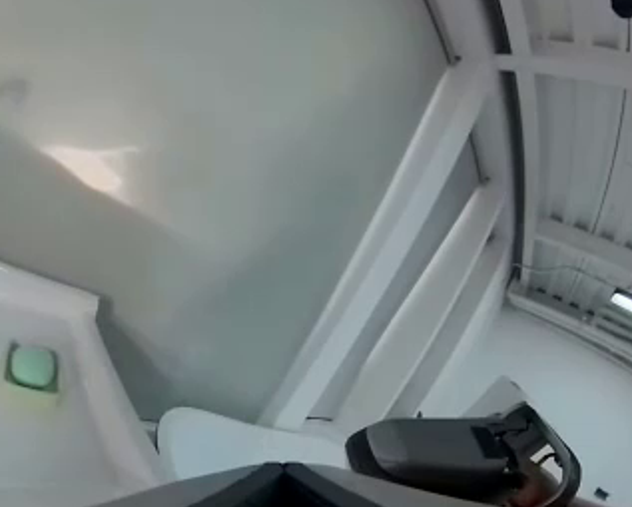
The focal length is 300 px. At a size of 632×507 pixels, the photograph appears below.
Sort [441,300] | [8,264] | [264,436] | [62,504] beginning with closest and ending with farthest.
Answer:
[62,504], [8,264], [264,436], [441,300]

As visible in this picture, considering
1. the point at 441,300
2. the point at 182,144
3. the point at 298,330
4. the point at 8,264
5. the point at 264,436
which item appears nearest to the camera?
the point at 8,264

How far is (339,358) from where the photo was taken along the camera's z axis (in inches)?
49.54

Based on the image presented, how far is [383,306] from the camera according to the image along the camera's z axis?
5.782 feet

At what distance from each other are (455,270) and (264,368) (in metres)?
1.53

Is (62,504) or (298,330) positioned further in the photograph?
(298,330)

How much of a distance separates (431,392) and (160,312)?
2.55 metres

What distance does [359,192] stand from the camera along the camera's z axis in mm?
1287

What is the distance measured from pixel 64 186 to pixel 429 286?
207.6 centimetres

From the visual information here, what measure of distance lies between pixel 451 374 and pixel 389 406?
1223mm

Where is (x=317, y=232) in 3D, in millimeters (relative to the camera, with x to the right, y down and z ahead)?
(8, -82, 1178)

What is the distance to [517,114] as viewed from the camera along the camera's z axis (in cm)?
175.2

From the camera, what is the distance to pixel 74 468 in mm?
195

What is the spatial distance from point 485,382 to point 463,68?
10.841 feet

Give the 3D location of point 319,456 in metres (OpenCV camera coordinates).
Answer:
(0.036, 0.877, 1.124)

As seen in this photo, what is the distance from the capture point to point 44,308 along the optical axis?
443 millimetres

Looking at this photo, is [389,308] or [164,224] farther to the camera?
[389,308]

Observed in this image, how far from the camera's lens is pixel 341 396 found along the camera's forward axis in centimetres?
183.2

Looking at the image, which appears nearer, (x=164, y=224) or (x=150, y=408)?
(x=164, y=224)

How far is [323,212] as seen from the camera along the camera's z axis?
116.7cm

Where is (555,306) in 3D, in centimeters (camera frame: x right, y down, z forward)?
(300.1, 52.1, 326.9)

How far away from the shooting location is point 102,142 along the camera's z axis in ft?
1.90

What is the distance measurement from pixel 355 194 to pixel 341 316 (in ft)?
1.65
